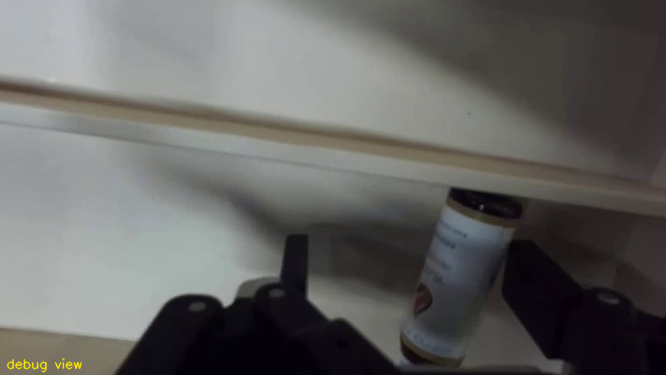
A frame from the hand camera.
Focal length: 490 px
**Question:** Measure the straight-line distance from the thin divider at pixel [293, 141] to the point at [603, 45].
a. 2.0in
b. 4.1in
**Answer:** b.

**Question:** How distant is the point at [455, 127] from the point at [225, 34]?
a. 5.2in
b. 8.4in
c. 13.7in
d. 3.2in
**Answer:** d.

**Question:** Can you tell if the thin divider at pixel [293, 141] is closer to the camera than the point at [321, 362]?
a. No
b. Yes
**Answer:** a.

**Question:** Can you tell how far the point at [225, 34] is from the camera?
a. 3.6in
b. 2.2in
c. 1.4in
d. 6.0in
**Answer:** d.

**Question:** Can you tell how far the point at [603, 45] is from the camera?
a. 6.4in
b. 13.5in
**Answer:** a.

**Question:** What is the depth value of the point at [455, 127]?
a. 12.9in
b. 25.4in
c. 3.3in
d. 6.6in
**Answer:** d.

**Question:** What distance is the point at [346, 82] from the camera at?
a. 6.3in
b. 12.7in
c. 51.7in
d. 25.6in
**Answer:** a.

